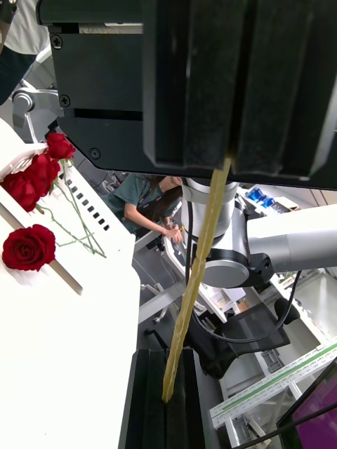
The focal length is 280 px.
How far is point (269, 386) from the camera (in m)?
2.49
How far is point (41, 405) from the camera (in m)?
0.39
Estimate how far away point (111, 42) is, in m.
0.09
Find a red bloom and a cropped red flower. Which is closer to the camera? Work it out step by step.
Red bloom: at (35, 247), depth ≈ 49.4 cm
Cropped red flower: at (24, 191), depth ≈ 59.3 cm
Comparison: 49.4 < 59.3
Answer: red bloom
